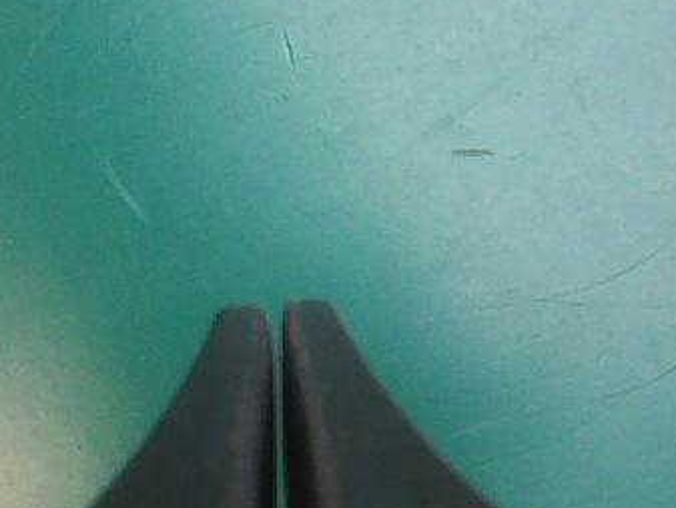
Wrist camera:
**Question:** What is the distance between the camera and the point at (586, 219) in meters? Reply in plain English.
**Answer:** It's roughly 0.240 m from the lens.

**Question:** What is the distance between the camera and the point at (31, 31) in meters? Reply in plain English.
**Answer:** It's roughly 0.247 m from the lens.

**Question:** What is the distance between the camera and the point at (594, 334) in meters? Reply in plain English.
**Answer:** It's roughly 0.239 m from the lens.

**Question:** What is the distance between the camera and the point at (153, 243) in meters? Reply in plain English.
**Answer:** It's roughly 0.243 m from the lens.

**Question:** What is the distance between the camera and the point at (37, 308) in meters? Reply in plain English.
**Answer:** It's roughly 0.244 m from the lens.

